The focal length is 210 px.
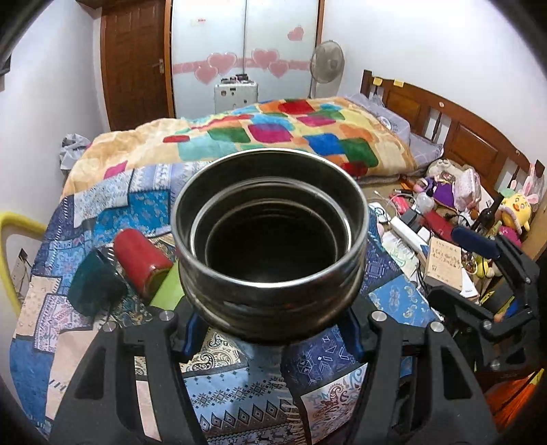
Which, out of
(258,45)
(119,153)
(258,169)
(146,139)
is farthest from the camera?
(258,45)

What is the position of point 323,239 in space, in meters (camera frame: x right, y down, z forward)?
(0.025, 0.010, 0.105)

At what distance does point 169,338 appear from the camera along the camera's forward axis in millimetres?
61

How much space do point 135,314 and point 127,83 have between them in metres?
2.701

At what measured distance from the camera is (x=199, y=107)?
5.716 feet

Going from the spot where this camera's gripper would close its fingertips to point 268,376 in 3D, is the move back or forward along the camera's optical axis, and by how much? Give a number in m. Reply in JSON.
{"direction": "forward", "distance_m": 0.045}

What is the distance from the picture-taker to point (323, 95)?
185.3cm

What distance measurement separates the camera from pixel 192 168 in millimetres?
507

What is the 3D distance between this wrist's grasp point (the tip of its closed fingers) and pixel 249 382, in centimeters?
14.0

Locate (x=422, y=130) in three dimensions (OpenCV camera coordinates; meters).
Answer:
(0.956, -0.579, 1.007)

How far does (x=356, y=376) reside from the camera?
0.557 ft

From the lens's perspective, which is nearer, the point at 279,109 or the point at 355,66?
the point at 279,109

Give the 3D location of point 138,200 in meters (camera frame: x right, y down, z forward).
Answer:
(-0.338, -0.049, 0.446)

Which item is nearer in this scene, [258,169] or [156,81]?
[258,169]

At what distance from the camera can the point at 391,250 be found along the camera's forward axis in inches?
21.14

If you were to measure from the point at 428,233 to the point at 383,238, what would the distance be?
15.5 centimetres

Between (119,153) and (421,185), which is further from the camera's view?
(421,185)

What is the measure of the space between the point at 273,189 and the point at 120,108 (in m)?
2.839

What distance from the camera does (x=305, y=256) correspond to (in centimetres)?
11.6

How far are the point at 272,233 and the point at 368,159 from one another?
31.40 inches

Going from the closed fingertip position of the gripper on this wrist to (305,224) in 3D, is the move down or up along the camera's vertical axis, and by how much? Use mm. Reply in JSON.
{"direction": "up", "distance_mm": 33}

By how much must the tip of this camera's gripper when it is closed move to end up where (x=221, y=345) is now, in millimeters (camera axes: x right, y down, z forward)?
(-58, 105, 69)

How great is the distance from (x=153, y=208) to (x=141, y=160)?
0.167 meters

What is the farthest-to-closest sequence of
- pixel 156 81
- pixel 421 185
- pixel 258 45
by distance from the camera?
1. pixel 156 81
2. pixel 258 45
3. pixel 421 185

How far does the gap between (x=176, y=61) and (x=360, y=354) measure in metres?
2.170

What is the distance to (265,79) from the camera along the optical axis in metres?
1.752

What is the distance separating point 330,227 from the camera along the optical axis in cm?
10.0
